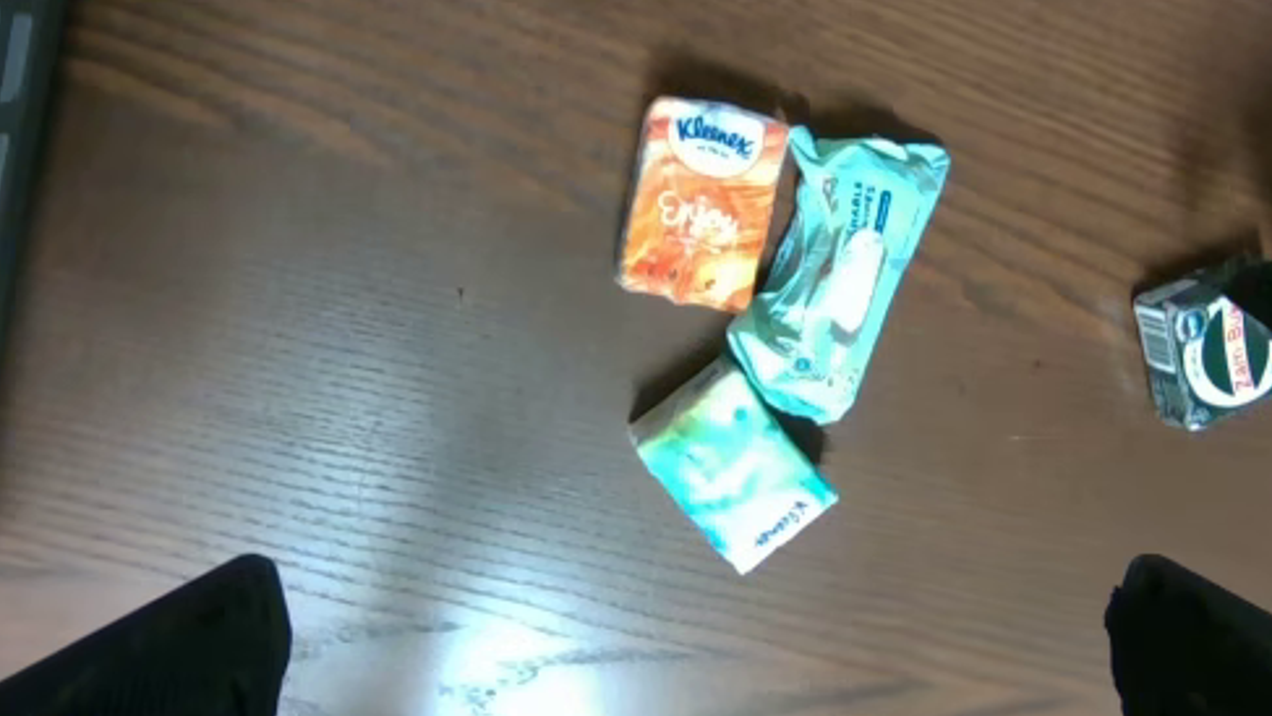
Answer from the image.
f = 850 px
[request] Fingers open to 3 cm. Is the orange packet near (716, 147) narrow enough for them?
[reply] No.
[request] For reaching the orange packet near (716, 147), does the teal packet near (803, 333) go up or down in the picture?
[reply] Up.
